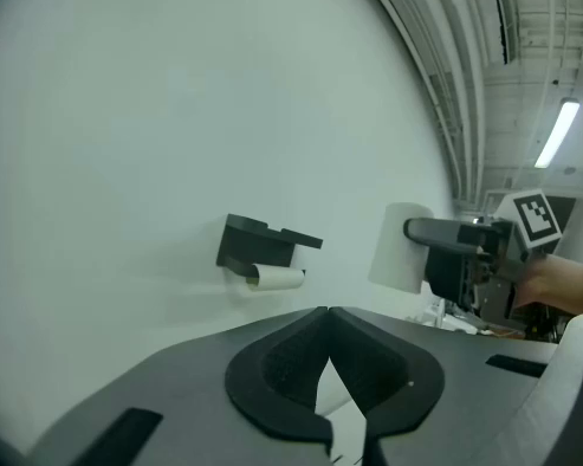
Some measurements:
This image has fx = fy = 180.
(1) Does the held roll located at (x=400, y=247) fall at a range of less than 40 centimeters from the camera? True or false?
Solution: True
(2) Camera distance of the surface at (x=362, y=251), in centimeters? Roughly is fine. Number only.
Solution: 63
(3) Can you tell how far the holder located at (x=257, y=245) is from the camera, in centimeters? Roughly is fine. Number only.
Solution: 36
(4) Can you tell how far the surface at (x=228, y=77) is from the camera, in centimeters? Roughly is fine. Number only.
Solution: 27
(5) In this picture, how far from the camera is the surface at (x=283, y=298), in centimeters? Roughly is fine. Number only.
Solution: 42
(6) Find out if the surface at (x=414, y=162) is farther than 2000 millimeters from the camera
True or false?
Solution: False
